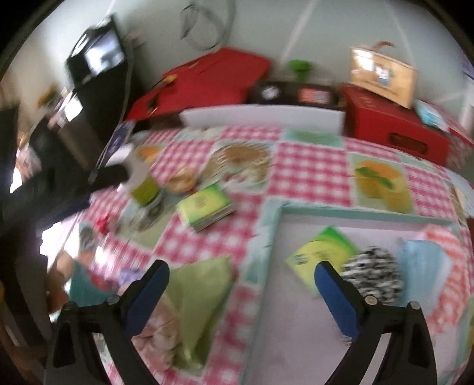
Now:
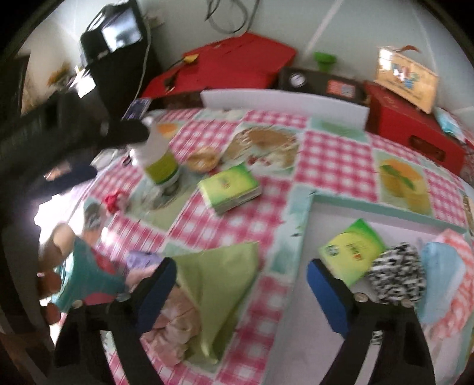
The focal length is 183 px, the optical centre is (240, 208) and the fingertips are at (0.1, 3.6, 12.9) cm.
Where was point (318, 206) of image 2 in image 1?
[288, 218]
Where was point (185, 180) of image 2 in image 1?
[168, 201]
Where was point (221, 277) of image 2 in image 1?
[198, 289]
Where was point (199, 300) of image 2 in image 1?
[180, 310]
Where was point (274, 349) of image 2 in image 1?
[252, 353]
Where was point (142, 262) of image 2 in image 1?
[132, 278]
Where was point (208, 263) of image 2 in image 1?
[186, 277]
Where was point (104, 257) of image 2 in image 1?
[99, 276]
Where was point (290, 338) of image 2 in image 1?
[265, 343]
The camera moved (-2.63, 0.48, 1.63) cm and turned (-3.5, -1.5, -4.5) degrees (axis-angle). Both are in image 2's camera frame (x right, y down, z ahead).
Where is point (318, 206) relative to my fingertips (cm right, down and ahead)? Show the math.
Match in image 1: (288, 218)
Lens distortion: too large to triangulate
Estimated depth: about 19.0 cm
Right of the camera: about 8.7 cm
Down from the camera: about -0.2 cm
Offset = (right, down, depth) - fingertips = (8.7, -0.2, 19.0) - (0.1, 3.6, 12.9) = (8.6, -3.8, 6.1) cm
Between the fingers? no
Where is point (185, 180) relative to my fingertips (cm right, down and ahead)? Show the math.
Match in image 1: (168, 201)
Lens distortion: too large to triangulate
Estimated depth: about 26.9 cm
Right of the camera: about -8.4 cm
Down from the camera: about -4.3 cm
Offset = (right, down, depth) - fingertips = (-8.4, -4.3, 26.9) - (0.1, 3.6, 12.9) = (-8.5, -7.9, 14.0) cm
Between the fingers? no
